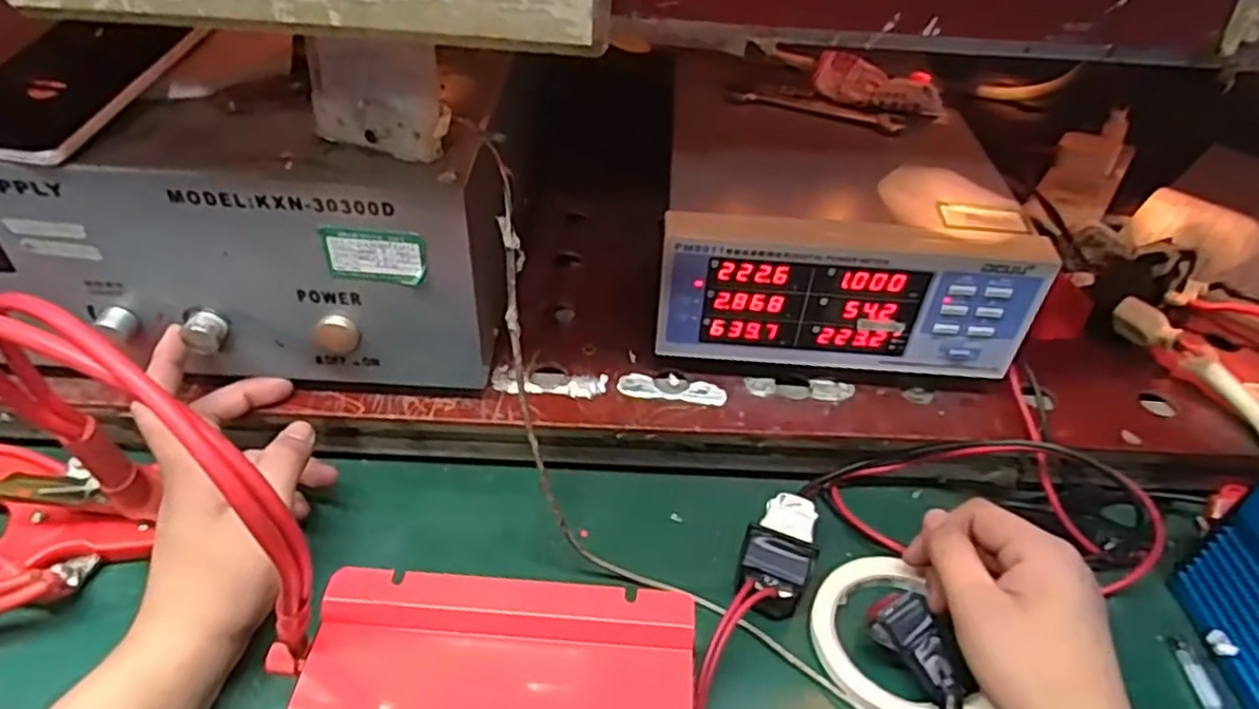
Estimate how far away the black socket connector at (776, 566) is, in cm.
40.4
